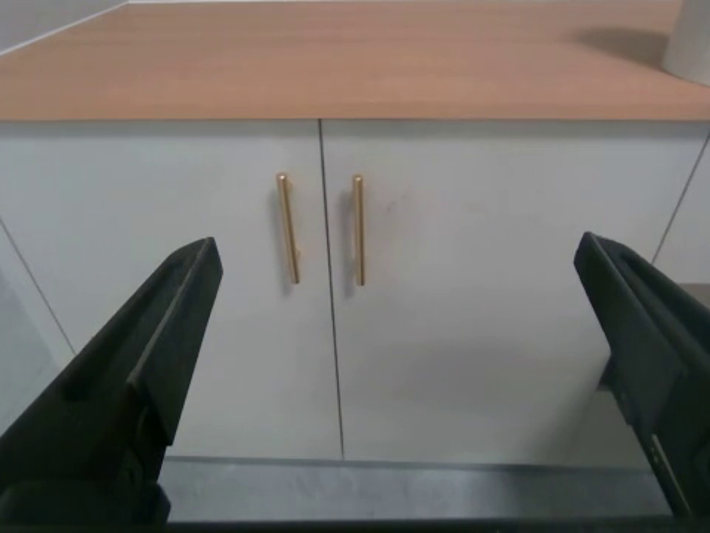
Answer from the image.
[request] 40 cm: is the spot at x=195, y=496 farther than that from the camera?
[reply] Yes
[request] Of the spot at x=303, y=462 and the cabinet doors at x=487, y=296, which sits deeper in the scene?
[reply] The spot at x=303, y=462
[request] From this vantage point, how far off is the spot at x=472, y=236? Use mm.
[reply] 578 mm
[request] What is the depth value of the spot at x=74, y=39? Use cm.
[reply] 68.6 cm
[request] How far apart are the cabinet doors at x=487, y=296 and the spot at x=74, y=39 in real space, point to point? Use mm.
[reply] 676 mm
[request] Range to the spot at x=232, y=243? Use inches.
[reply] 23.3 in
